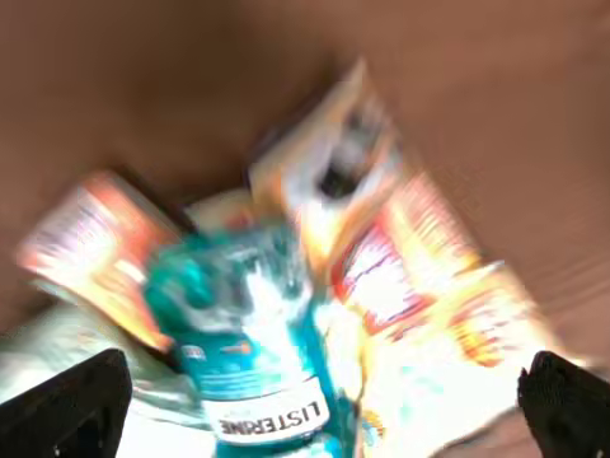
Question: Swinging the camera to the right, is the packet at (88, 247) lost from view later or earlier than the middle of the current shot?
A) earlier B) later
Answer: A

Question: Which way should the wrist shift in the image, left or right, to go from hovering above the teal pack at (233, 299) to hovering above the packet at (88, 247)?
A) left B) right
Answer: A

